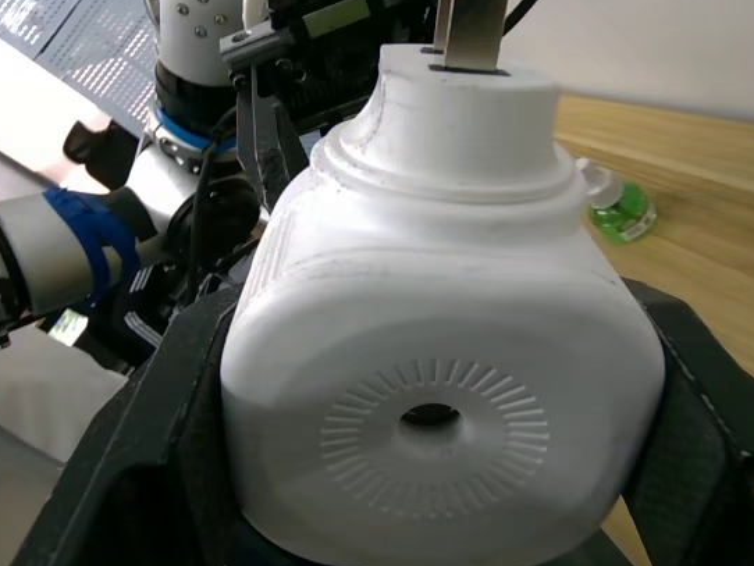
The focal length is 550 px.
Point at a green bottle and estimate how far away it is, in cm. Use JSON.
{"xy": [623, 212], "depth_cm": 42.1}
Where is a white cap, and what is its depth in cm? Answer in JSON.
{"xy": [605, 187], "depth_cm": 41.4}
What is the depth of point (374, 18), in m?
0.165
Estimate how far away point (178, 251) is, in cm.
31.8
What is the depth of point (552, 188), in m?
0.067
